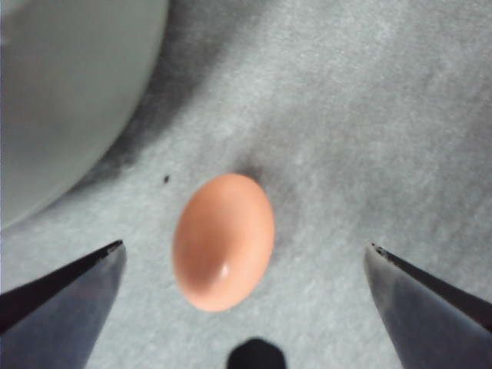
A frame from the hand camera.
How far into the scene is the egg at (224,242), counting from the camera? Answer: Around 13.8 cm
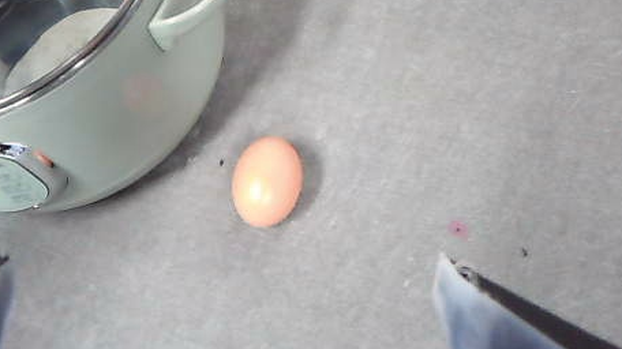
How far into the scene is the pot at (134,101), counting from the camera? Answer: Around 35.5 cm
